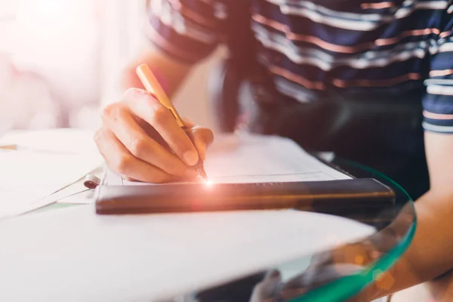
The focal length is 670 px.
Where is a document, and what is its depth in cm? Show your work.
Location: (256, 161)
Edges: (106, 174), (349, 177)
Span in pixels = √((349 - 106)² + (177 - 174)²) = 243 px
Actual span ≈ 20.9 cm
Depth = focal length · actual span / span in pixels = 670 · 20.9 / 243 = 57.6 cm
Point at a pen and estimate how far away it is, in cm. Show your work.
Location: (167, 103)
Edges: (142, 64), (207, 179)
Span in pixels = √((207 - 142)² + (179 - 64)²) = 132 px
Actual span ≈ 11.6 cm
Depth = focal length · actual span / span in pixels = 670 · 11.6 / 132 = 58.9 cm
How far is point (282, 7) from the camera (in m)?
0.758
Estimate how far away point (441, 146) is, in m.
0.626
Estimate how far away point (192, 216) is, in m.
0.467
